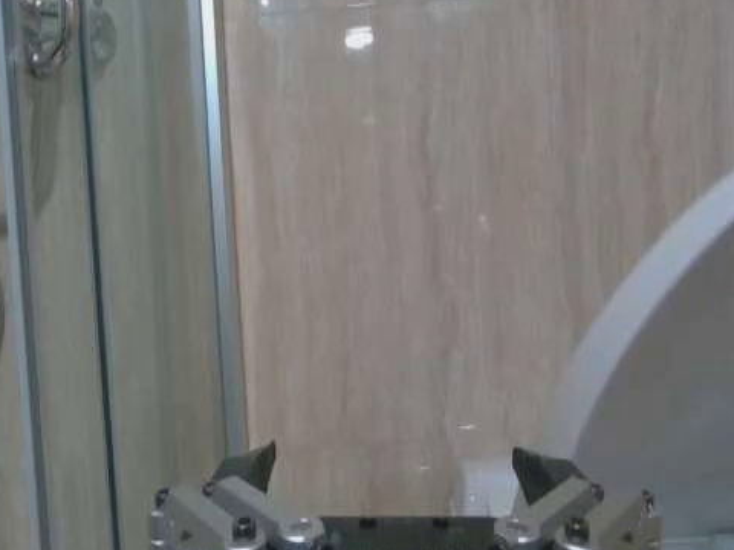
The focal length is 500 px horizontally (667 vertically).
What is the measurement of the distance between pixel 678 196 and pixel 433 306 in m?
0.454

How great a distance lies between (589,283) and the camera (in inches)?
34.39

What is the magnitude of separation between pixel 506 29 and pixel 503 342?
41.0cm

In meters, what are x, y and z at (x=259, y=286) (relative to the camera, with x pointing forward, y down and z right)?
(0.892, 0.016, -0.193)

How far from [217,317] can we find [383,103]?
0.400 m

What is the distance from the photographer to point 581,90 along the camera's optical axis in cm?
86.9

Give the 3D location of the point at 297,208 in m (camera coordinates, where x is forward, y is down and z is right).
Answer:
(0.889, -0.087, -0.124)

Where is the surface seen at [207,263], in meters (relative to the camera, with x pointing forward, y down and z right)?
(0.865, -0.014, -0.276)

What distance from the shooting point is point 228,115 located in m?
0.889

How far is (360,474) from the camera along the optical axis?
35.86 inches

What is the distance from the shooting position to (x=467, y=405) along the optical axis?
2.916ft

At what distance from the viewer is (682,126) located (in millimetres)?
864

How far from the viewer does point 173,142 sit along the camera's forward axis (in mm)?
849

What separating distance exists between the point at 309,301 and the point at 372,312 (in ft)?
0.369

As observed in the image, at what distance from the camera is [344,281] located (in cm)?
88.8

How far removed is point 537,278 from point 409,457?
336mm

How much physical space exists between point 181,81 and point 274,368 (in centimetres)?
40.6

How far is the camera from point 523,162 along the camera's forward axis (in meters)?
0.874
